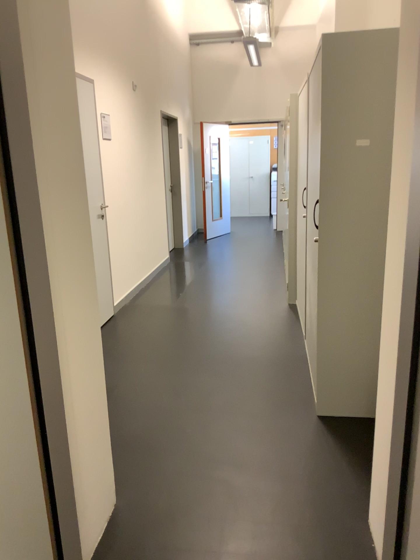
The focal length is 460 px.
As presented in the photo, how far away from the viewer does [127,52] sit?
4762mm

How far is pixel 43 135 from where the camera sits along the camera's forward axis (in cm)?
130

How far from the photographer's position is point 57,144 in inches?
54.6

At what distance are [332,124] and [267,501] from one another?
1671 mm

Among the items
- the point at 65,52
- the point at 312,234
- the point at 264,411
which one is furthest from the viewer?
the point at 264,411

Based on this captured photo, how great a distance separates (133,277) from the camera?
4.85 meters

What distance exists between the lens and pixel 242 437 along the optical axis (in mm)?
2316

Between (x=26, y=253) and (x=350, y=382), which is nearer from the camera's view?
(x=26, y=253)

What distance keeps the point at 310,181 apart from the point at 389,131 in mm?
483

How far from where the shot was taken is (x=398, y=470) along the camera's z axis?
1.15m

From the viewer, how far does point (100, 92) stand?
13.3 ft

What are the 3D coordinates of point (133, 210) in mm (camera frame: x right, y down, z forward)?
(-785, -663, 4820)

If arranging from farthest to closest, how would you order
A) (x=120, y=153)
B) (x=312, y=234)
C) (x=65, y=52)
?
(x=120, y=153), (x=312, y=234), (x=65, y=52)

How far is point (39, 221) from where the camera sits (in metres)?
1.22

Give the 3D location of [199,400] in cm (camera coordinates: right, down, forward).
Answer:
(-6, 74, 270)

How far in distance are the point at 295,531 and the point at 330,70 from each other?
1936 mm

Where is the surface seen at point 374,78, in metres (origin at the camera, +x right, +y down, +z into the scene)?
(0.74, -0.87, 2.07)

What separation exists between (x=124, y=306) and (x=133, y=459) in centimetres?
243

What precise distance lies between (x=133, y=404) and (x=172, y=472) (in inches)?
26.5

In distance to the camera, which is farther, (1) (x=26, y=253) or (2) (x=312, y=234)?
(2) (x=312, y=234)

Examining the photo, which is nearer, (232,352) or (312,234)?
(312,234)

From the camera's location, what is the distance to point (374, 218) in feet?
7.21

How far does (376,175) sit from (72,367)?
1583 mm
